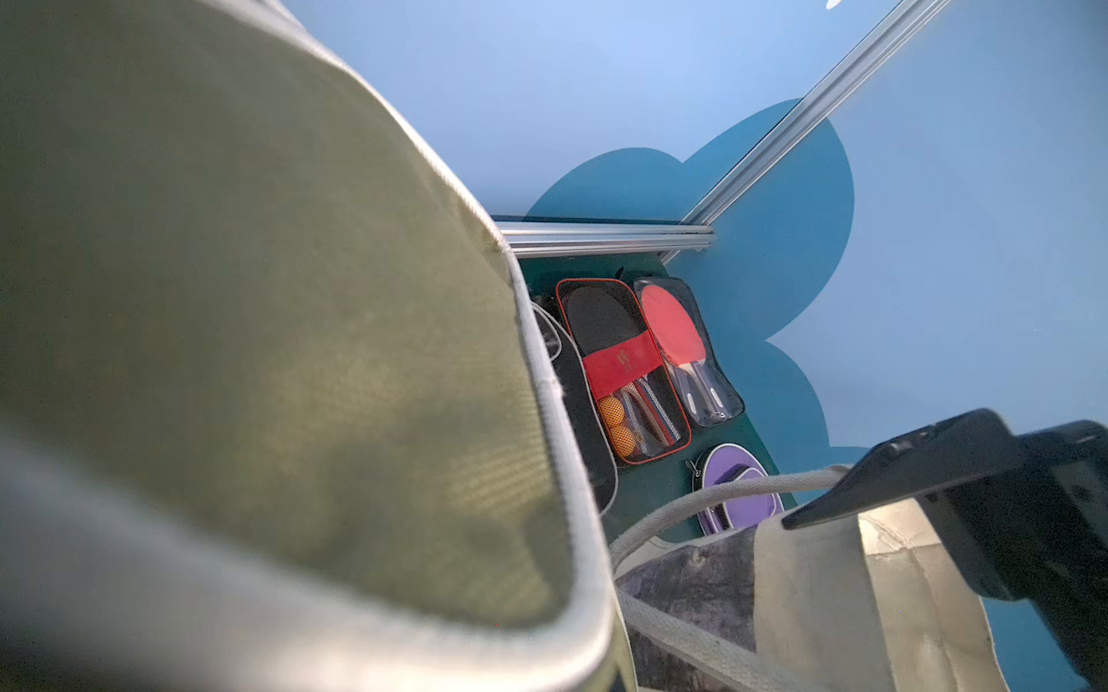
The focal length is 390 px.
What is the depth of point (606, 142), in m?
0.48
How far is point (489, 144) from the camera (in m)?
0.41
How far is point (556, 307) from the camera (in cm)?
53.1
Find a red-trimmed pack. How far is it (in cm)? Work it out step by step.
Position in the image: (644, 419)
Endpoints: (592, 279), (658, 457)
Apparent size = sqrt((658 - 592)**2 + (457 - 279)**2) = 190 px
Physical size ~ 25.9 cm
Depth = focal length * physical size / apparent size = 390 * 25.9 / 190 = 53.2 cm
